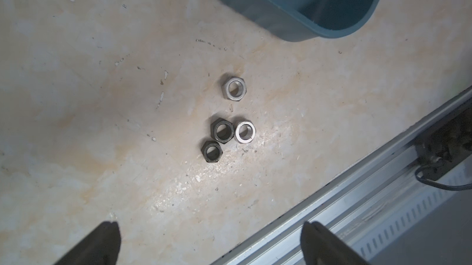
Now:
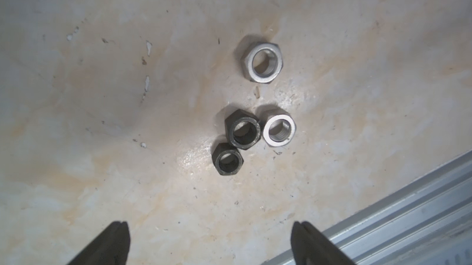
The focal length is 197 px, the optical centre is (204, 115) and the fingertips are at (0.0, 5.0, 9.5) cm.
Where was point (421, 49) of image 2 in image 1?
[324, 90]
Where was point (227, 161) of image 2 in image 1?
[211, 154]
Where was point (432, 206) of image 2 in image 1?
[350, 197]
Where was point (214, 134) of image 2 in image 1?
[203, 134]
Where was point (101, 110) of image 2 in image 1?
[128, 112]
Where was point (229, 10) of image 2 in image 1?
[215, 58]
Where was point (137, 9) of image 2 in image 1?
[162, 52]
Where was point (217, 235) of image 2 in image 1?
[201, 217]
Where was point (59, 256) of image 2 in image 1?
[69, 235]
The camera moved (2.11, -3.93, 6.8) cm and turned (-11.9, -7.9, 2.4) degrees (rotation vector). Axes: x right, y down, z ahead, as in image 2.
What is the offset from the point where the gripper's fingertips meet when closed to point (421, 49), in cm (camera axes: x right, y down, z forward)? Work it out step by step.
Match in image 1: (324, 90)
Lens distortion: small
Corrected for the turn = (324, 90) rotated by (11.9, 7.9, -2.4) degrees = (371, 35)
Shift in x = 371 - 421 = -50 px
Pixels from centre = 371 - 204 = 167 px
Depth = (focal length × move right - pixels from centre × move ahead) / shift = (197 × 2.11 - 167 × 6.8) / (-50) = (415.67 - 1135.6) / (-50) = -719.93 / (-50) = 14.4 cm
Right of the camera ≈ 15.8 cm
Down from the camera ≈ -4.6 cm
From the fingertips = (right, down, depth) - fingertips = (15.8, -4.6, 14.4) - (0.0, 5.0, 9.5) = (15.8, -9.6, 4.9) cm
Would the fingertips close on that exact spot? no
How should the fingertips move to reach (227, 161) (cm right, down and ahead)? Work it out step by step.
Match in image 1: (211, 154)
Lens distortion: small
Corrected for the turn = (211, 154) rotated by (11.9, 7.9, -2.4) degrees = (239, 112)
Shift in y = 112 - 161 = -49 px
Pixels from centre = 112 - 115 = -3 px
Depth = (focal length × move down - pixels from centre × move ahead) / shift = (197 × (-3.93) - (-3) × 6.8) / (-49) = (-774.21 - (-20.4)) / (-49) = -753.81 / (-49) = 15.4 cm
Right of the camera ≈ 1.8 cm
Down from the camera ≈ 3.4 cm
From the fingertips = (right, down, depth) - fingertips = (1.8, 3.4, 15.4) - (0.0, 5.0, 9.5) = (1.8, -1.6, 5.9) cm
Would the fingertips close on that exact spot? no
